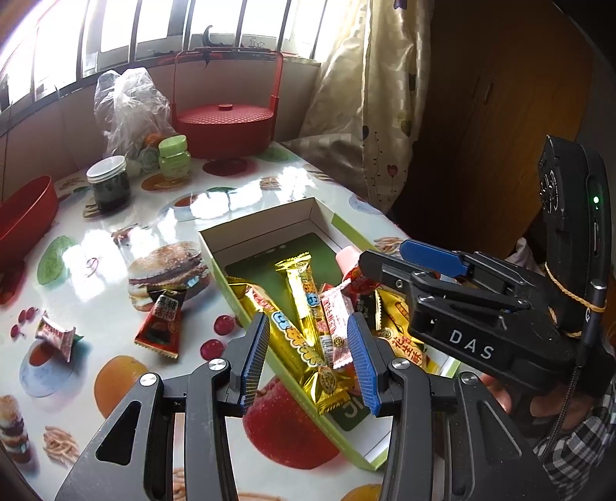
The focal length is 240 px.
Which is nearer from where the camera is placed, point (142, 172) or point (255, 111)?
point (142, 172)

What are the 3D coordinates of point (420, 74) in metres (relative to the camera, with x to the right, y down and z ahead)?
(0.327, -0.529, 0.462)

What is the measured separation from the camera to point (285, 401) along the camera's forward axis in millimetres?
157

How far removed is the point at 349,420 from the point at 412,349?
8.0 centimetres

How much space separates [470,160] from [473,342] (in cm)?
89.9

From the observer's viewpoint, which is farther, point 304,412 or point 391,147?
point 391,147

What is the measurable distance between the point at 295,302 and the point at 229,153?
1.108 ft

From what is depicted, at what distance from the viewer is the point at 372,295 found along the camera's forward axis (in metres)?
0.207

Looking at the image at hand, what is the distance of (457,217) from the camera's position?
2.640 ft

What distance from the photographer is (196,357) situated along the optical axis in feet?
0.544

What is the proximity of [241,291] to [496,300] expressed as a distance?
0.589ft

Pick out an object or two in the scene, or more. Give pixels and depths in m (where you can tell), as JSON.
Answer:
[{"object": "clear plastic bag", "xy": [131, 108]}, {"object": "green jar", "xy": [173, 158], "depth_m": 0.309}, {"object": "red lidded basket", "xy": [228, 122], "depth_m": 0.360}, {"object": "small wrapped candy", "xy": [56, 332]}, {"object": "red-black packet", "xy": [160, 328], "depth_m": 0.161}, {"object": "pink-white candy bar", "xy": [335, 328], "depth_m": 0.167}]

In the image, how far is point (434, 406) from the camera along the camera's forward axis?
0.204 feet

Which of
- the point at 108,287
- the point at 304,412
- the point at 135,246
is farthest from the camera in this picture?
the point at 135,246

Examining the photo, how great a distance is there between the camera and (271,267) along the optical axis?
0.240 meters

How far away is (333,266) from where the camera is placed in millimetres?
258

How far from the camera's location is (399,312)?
199 millimetres

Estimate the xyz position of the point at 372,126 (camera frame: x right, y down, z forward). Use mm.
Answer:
(192, -380, 587)
